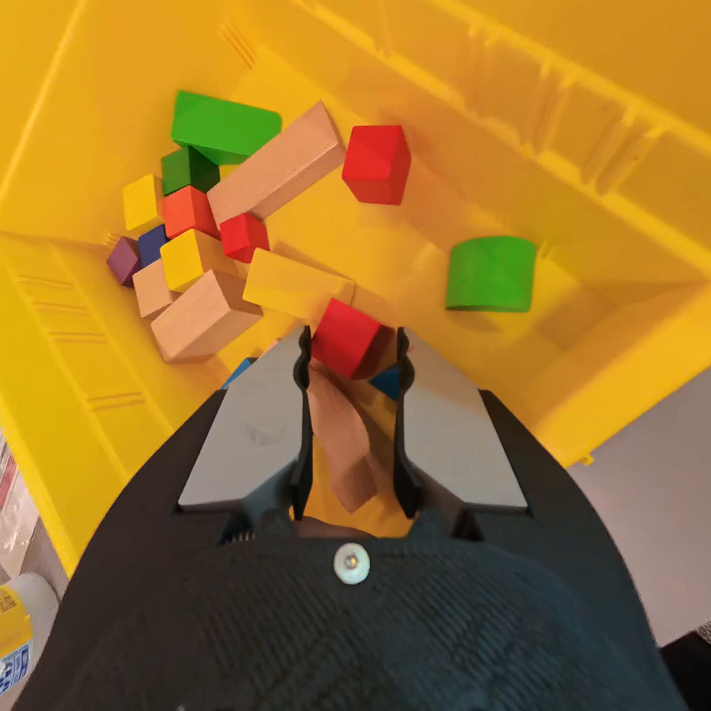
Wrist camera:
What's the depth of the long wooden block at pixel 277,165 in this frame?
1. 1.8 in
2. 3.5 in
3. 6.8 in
3. 6.8 in
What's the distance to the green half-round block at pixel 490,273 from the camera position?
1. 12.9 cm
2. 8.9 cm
1. 12.9 cm
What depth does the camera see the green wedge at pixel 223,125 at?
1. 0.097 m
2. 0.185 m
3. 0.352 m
2. 0.185 m
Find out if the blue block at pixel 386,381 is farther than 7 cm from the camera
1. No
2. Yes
2. Yes
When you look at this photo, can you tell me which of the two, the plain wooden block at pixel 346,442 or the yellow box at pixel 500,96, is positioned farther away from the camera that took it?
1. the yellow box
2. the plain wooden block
2. the plain wooden block
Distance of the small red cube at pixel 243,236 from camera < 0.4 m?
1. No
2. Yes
2. Yes
